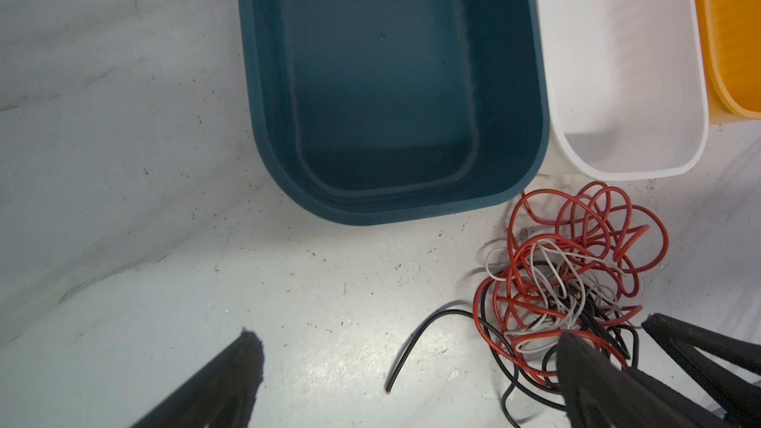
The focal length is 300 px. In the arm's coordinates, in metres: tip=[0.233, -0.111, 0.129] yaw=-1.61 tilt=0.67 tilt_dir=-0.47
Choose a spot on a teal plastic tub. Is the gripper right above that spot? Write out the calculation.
Teal plastic tub: at (389, 15)
Where the gripper would land: (357, 285)
Gap right in the image ≈ 0.019 m
Gap up in the image ≈ 0.182 m
Image right, in the arm's axes = (cos(yaw), sin(yaw)) = (cos(-1.61), sin(-1.61)) = (-0.039, -0.999)
Image up, in the arm's axes = (-sin(yaw), cos(yaw)) = (0.999, -0.039)
Move = gap right × image right + gap up × image up = 0.019 × (-0.039, -0.999) + 0.182 × (0.999, -0.039) = (0.181, -0.026) m
Target = tip + move = (0.233, -0.111) + (0.181, -0.026) = (0.414, -0.137) m
Length of the move = √(0.181² + (-0.026)²) = 0.183 m
Lined up (within 0.02 m)? 0.183 ≥ 0.02, so no
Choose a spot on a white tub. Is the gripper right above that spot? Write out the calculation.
White tub: at (623, 61)
Where the gripper would land: (357, 285)
Gap right in the image ≈ 0.252 m
Gap up in the image ≈ 0.184 m
Image right, in the arm's axes = (cos(yaw), sin(yaw)) = (cos(-1.61), sin(-1.61)) = (-0.039, -0.999)
Image up, in the arm's axes = (-sin(yaw), cos(yaw)) = (0.999, -0.039)
Move = gap right × image right + gap up × image up = 0.252 × (-0.039, -0.999) + 0.184 × (0.999, -0.039) = (0.174, -0.259) m
Target = tip + move = (0.233, -0.111) + (0.174, -0.259) = (0.407, -0.370) m
Length of the move = √(0.174² + (-0.259)²) = 0.312 m
Lined up (within 0.02 m)? 0.312 ≥ 0.02, so no
